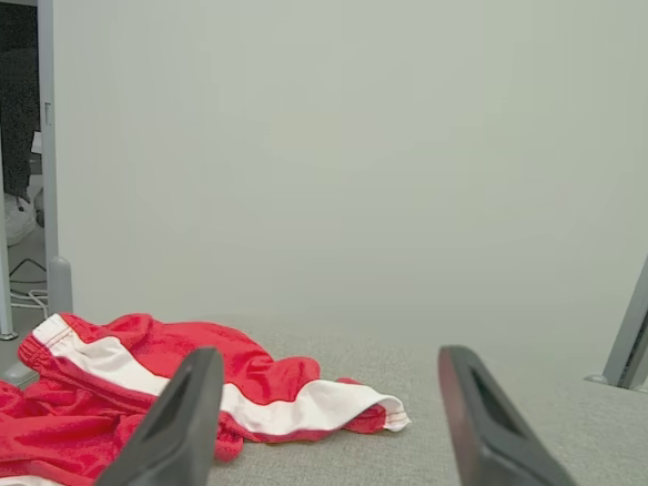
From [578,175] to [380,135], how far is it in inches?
11.57

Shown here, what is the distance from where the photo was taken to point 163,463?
0.07 meters

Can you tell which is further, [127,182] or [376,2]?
[127,182]

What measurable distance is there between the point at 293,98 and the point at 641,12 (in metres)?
0.48

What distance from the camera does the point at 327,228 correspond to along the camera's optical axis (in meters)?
0.89

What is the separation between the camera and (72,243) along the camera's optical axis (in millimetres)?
1008

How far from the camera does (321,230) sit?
0.89m

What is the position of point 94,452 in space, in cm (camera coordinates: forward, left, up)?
(31.2, 13.8, -12.4)

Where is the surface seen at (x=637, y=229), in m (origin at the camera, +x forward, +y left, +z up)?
(0.784, -0.457, 0.021)

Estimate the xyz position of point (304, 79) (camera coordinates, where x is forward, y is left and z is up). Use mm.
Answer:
(849, 29, 240)

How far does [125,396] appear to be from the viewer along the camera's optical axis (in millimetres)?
328

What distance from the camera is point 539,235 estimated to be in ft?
2.68

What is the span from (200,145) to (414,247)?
38.1 cm

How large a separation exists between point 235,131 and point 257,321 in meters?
0.41

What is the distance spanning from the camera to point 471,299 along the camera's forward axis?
0.86 metres

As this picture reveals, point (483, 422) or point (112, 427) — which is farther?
point (112, 427)

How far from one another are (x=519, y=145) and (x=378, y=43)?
0.815 ft

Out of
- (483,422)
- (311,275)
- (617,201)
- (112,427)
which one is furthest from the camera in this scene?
(311,275)

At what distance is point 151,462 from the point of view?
7.2 centimetres

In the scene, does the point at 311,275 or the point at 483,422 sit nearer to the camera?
the point at 483,422

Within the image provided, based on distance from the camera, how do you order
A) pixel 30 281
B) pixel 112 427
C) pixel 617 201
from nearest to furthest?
pixel 112 427, pixel 617 201, pixel 30 281

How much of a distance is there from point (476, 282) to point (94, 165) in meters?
0.67

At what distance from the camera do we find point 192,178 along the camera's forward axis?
36.41 inches
